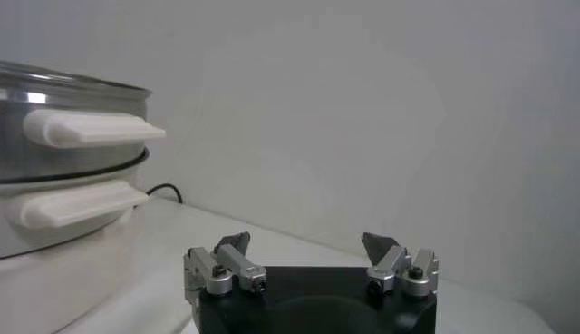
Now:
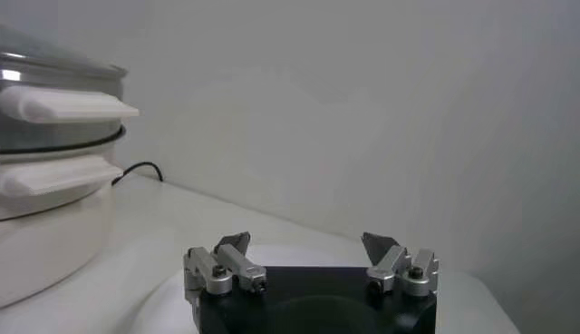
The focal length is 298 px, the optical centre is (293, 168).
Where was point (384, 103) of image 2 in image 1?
[415, 118]
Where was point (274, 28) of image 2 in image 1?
[296, 45]
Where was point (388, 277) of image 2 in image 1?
on the gripper
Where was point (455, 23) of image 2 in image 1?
[489, 31]
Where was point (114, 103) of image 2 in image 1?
[141, 125]
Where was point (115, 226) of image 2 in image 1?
[136, 253]
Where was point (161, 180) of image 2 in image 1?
[181, 202]
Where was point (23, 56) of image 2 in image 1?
[48, 78]
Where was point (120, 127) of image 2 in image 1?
[144, 150]
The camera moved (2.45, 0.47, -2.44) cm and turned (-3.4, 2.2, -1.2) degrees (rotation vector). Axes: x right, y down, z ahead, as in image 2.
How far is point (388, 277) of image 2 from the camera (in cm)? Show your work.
In image 1: it moves with the camera, so can't triangulate
Estimated depth ≈ 14.7 cm
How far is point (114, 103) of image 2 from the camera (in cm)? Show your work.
In image 1: (141, 125)
Lens distortion: small
Without the rotation = (141, 125) rotated by (3.4, -2.2, 1.2) degrees = (126, 102)
Shift in x = 126 - 114 = 12 px
Pixels from centre = 126 - 293 = -167 px
Depth = (focal length × move right - pixels from centre × move ahead) / shift = (298 × 2.45 - (-167) × (-2.44)) / 12 = (730.1 - 407.48) / 12 = 322.62 / 12 = 26.9 cm
